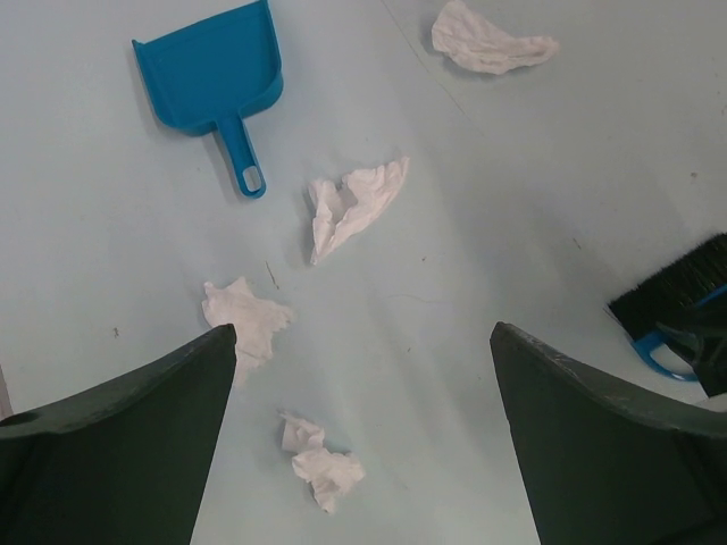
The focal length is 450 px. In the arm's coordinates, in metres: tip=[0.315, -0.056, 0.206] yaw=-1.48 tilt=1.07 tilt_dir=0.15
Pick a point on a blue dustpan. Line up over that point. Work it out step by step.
Blue dustpan: pixel (210, 68)
Spot straight below the gripper: (394, 345)
Gap right in the image ≈ -0.156 m
Gap up in the image ≈ 0.242 m
Image right, in the arm's axes = (cos(yaw), sin(yaw)) = (cos(-1.48), sin(-1.48)) = (0.091, -0.996)
Image up, in the arm's axes = (-sin(yaw), cos(yaw)) = (0.996, 0.091)
Move = gap right * image right + gap up * image up = -0.156 * (0.091, -0.996) + 0.242 * (0.996, 0.091) = (0.227, 0.177) m
Goal = tip + move = (0.315, -0.056) + (0.227, 0.177) = (0.542, 0.121) m
Length of the move = sqrt(0.227^2 + 0.177^2) = 0.288 m
Already lined up (within 0.02 m)? 0.288 >= 0.02, so no
